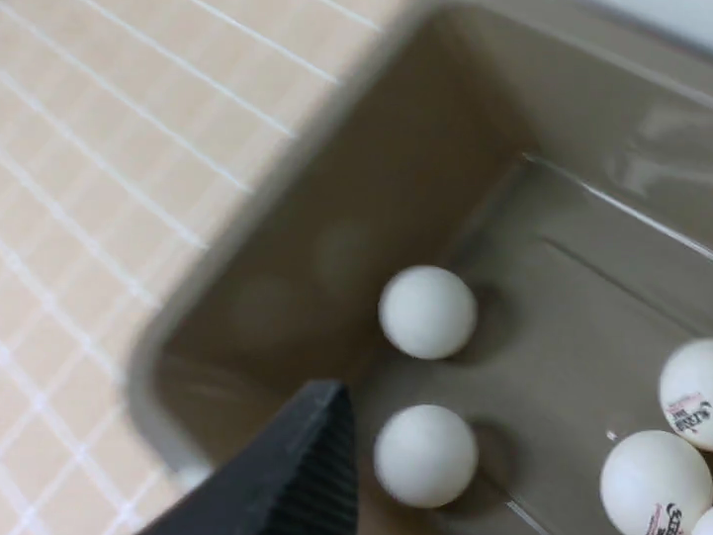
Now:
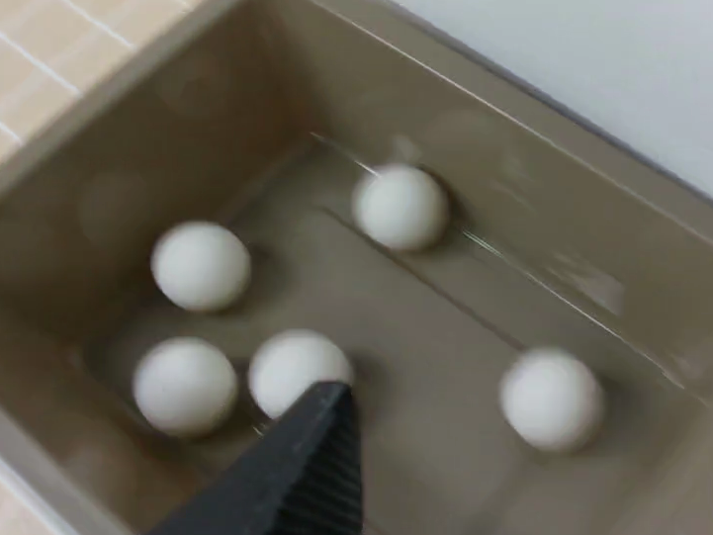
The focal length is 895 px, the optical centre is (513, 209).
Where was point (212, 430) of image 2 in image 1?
[454, 499]
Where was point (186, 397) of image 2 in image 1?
[425, 464]
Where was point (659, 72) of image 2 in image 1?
out of view
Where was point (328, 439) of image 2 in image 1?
on the gripper
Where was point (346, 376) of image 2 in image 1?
[587, 433]
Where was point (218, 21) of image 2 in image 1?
[405, 53]
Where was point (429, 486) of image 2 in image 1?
out of view
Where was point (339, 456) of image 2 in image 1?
on the gripper
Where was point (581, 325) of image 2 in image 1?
out of view
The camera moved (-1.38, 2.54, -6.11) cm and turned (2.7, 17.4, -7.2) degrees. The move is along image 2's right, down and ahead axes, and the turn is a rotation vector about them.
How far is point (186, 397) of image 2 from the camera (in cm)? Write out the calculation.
Same point in image 1: (425, 464)
Lens distortion: small
Without the rotation = (425, 464) rotated by (-2.7, -17.4, 7.2) degrees = (91, 502)
Disparity in y = 502 - 397 = 105 px
Pixels from centre = 502 - 209 = 293 px
Depth = (focal length × move down - pixels from centre × move ahead) / disparity = (895 × 2.54 - 293 × (-6.11)) / 105 = (2273.3 - (-1790.23)) / 105 = 4063.53 / 105 = 38.7 cm
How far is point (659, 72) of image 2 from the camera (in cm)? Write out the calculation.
Same point in image 1: out of view, so can't triangulate
Estimated depth ≈ 31.2 cm
